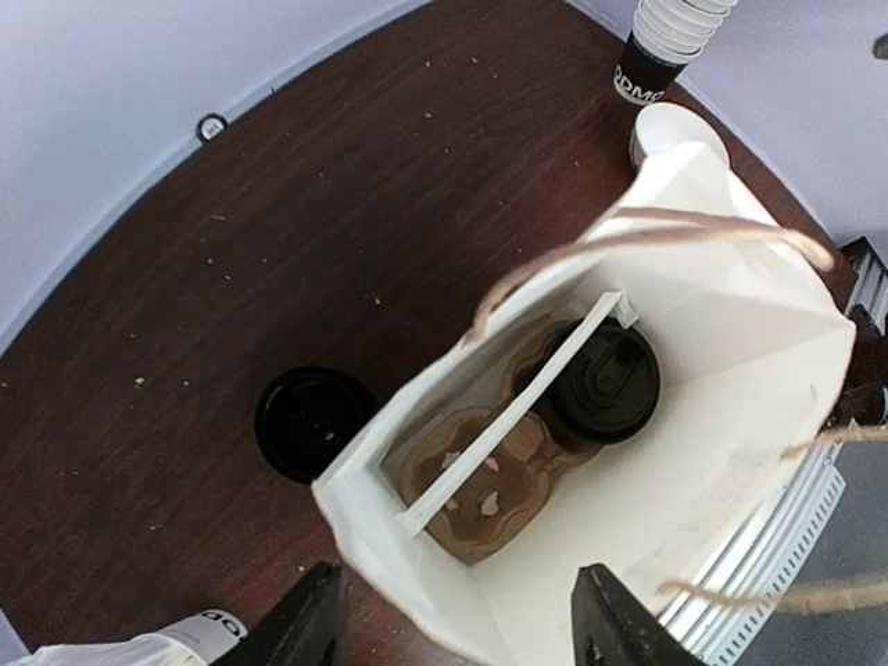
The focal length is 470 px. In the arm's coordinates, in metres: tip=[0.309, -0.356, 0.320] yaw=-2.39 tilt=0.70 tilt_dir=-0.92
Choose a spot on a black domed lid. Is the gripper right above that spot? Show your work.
Black domed lid: pixel (312, 410)
Spot straight below the gripper: (431, 504)
Offset right in the picture ≈ -0.094 m
Offset up in the picture ≈ 0.073 m
Picture right, in the arm's axes = (cos(yaw), sin(yaw)) = (cos(-2.39), sin(-2.39)) = (-0.731, -0.683)
Picture up, in the arm's axes = (-sin(yaw), cos(yaw)) = (0.683, -0.731)
Move = offset right × picture right + offset up × picture up = -0.094 × (-0.731, -0.683) + 0.073 × (0.683, -0.731) = (0.119, 0.011) m
Goal = tip + move = (0.309, -0.356) + (0.119, 0.011) = (0.428, -0.345) m
Length of the move = √(0.119² + 0.011²) = 0.120 m
Lined up (within 0.02 m)? 0.120 ≥ 0.02, so no
